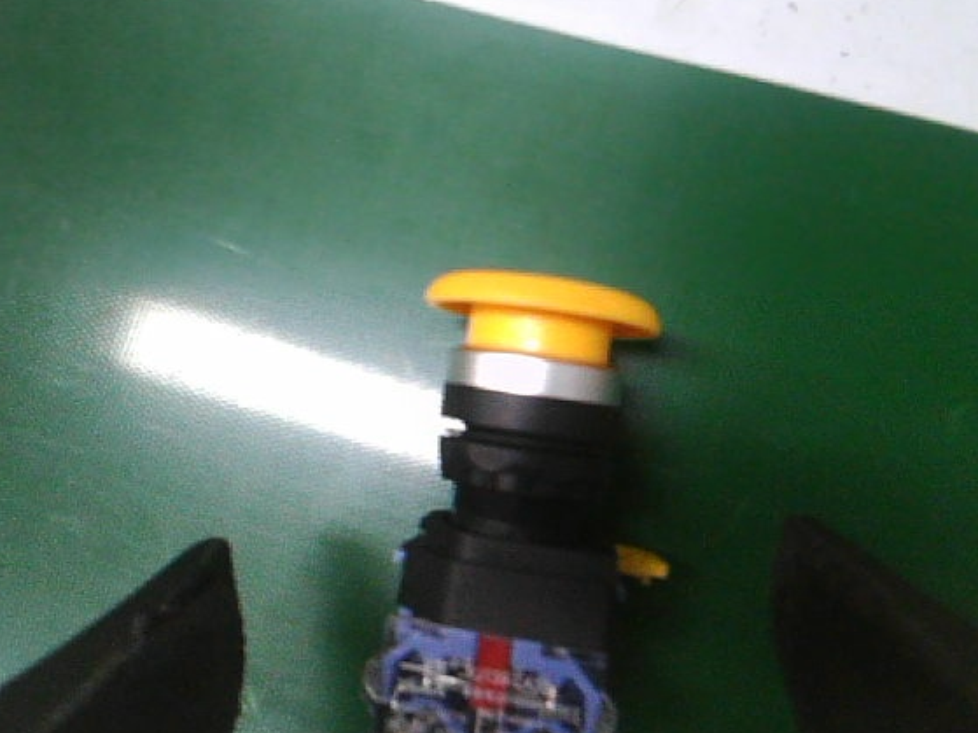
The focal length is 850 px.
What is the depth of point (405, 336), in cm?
16.2
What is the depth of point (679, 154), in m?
0.163
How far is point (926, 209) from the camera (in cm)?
15.8
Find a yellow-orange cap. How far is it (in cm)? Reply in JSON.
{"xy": [551, 317], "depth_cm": 12.6}
